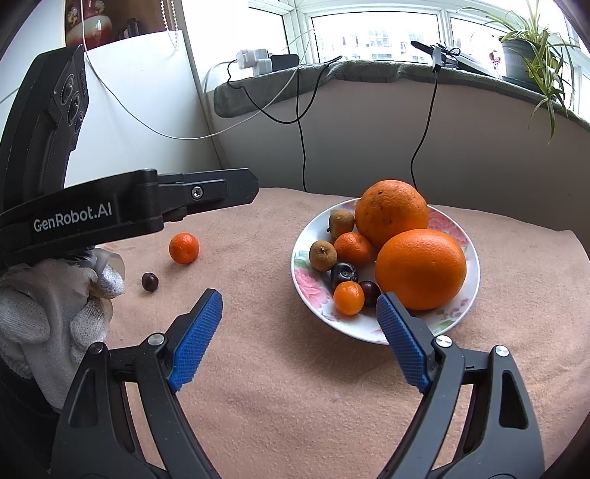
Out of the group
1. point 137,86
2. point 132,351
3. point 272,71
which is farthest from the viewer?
point 272,71

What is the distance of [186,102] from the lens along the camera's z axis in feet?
1.44

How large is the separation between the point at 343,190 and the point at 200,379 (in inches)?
16.72

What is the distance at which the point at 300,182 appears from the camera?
50.7cm

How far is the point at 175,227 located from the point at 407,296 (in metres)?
0.35

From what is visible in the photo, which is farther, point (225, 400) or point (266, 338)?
point (266, 338)

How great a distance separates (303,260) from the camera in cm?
21.2

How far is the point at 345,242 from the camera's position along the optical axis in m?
0.20

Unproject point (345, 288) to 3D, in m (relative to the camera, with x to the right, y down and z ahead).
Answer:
(0.037, 0.036, 0.164)

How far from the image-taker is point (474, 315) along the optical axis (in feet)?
0.50

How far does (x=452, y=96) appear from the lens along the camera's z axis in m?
0.26

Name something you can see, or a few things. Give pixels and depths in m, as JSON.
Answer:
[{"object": "loose mandarin", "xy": [183, 249], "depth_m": 0.263}, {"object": "dark cherry-like fruit", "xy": [150, 281], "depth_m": 0.242}, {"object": "flowered plate", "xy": [308, 288], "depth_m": 0.186}, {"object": "peach cloth", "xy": [278, 370], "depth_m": 0.161}]

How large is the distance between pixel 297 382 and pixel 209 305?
0.10m

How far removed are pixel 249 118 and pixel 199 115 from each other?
0.492ft

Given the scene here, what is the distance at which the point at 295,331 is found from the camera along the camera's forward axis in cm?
18.7

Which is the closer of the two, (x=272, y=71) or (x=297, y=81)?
(x=297, y=81)

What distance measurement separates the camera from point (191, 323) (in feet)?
0.27

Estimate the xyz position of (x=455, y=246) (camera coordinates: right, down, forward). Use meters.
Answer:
(0.118, 0.006, 0.139)
